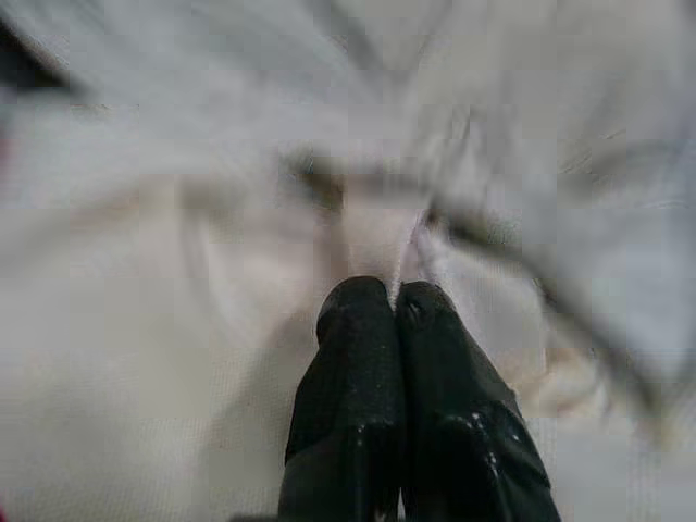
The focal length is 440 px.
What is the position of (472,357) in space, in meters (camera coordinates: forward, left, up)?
(0.067, -0.018, -0.014)

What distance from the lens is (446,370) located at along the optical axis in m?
0.064

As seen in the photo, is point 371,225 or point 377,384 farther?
point 371,225

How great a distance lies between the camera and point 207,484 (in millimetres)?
81

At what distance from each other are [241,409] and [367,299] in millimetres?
36

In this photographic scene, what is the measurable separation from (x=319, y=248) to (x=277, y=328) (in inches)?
0.91

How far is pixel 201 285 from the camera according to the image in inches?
4.07

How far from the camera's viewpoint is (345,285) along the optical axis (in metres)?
0.089

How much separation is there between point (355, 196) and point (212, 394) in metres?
0.058

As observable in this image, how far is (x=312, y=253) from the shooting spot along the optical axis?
11.4 cm

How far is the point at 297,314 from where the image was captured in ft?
0.351

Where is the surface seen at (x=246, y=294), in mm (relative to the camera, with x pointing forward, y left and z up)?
(108, 26, -8)

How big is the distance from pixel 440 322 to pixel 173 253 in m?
0.065

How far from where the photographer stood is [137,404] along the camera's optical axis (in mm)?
84

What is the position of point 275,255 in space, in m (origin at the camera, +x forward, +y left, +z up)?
(0.113, 0.019, 0.002)

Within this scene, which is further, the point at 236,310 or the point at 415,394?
the point at 236,310

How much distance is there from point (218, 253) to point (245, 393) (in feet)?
0.114

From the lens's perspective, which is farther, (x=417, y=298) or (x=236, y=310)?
(x=236, y=310)

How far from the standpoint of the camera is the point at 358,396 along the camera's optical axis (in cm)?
6.1

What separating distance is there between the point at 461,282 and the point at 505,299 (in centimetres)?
1.2

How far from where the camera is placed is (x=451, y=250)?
0.110 m
